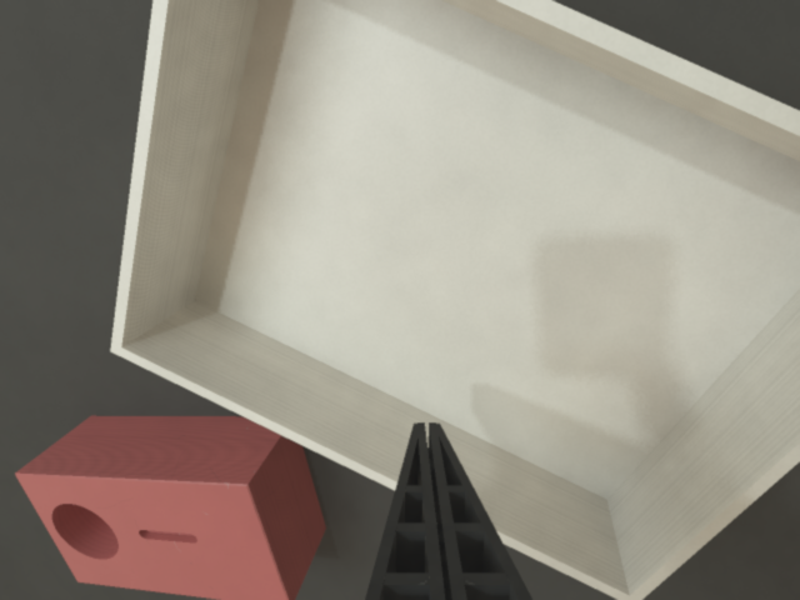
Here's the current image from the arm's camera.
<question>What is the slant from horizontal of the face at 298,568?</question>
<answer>90°</answer>
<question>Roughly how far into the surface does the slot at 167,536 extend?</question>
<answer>0.3 centimetres</answer>
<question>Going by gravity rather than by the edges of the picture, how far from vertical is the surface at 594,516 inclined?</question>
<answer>0°</answer>
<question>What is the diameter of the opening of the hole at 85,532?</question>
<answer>3.2 centimetres</answer>
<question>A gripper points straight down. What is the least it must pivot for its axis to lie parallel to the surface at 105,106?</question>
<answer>90°</answer>
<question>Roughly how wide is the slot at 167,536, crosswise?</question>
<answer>0.5 centimetres</answer>
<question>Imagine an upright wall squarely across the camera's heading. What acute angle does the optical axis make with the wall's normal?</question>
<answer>64°</answer>
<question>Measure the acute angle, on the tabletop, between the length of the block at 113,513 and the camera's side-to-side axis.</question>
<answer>9°</answer>
